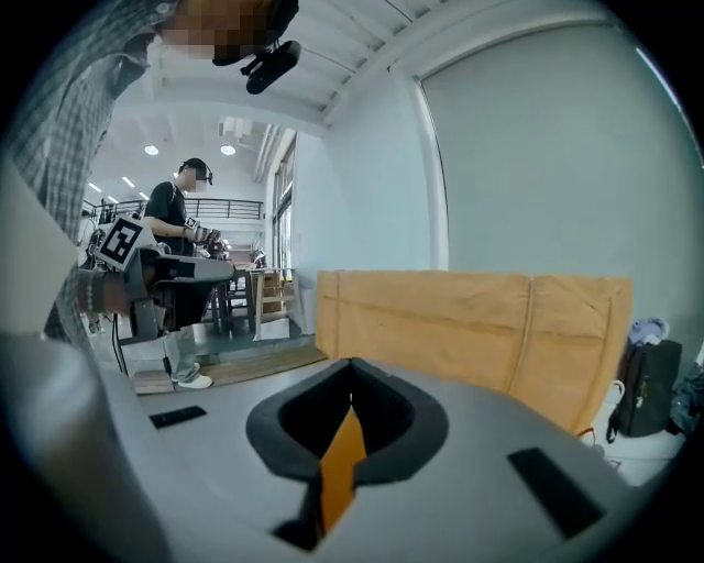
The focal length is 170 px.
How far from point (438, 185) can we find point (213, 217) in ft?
23.148

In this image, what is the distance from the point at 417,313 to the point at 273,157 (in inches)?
244.35

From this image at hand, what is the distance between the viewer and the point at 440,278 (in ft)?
2.266

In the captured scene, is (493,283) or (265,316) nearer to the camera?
(493,283)

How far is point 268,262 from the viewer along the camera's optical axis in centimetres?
534.6

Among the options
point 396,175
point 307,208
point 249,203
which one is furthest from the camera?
point 249,203

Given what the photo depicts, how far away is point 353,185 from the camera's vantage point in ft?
4.109

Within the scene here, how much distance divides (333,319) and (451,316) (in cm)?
97.2

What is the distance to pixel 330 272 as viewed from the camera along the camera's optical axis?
1.444m

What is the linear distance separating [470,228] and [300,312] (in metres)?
1.630

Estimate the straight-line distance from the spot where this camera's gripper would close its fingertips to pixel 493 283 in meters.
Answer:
0.683

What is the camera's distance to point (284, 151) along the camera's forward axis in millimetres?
4143

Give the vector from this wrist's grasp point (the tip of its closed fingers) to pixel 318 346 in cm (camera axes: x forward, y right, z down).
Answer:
(150.5, -32.1, 64.6)

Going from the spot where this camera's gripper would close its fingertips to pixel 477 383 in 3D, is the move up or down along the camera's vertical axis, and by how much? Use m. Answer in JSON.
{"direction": "down", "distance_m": 0.396}

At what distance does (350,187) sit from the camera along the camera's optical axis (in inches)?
50.72

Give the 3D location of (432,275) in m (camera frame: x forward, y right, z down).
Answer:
(0.725, 0.382, -0.015)

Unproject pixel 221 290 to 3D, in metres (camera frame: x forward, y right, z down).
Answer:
(1.591, -1.447, 0.137)

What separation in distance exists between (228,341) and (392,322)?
162.6 cm

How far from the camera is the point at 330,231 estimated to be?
1574mm

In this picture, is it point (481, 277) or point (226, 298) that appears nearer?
point (481, 277)

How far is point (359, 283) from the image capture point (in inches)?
44.99

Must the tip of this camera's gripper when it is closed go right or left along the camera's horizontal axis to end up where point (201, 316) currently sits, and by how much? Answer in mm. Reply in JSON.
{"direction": "left", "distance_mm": 213}

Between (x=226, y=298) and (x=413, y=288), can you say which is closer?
(x=413, y=288)

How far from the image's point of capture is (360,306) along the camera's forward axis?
1143 mm

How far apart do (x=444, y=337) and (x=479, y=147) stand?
100.9 cm

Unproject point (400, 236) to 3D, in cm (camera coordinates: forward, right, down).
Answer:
(92.6, 29.2, -24.3)

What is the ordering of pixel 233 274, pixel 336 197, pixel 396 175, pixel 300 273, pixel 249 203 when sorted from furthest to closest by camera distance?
pixel 249 203 > pixel 300 273 > pixel 336 197 > pixel 396 175 > pixel 233 274
